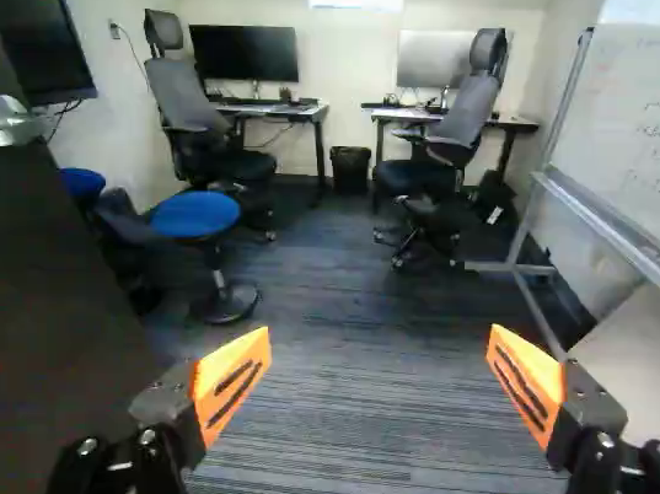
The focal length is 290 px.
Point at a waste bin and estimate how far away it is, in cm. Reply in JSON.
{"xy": [349, 159], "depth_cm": 264.1}
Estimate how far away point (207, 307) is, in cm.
141.1
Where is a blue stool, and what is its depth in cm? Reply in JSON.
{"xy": [196, 218], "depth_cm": 115.6}
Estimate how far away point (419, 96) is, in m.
2.516
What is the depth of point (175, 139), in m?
1.591
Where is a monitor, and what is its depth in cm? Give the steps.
Pixel: (231, 52)
Opposite edges: (194, 52), (297, 54)
Apparent size = sqrt((297 - 194)^2 + (54 - 52)^2) = 103 px
Actual size ≈ 80.1 cm
Distance = focal length * actual size / apparent size = 290 * 80.1 / 103 = 225.5 cm
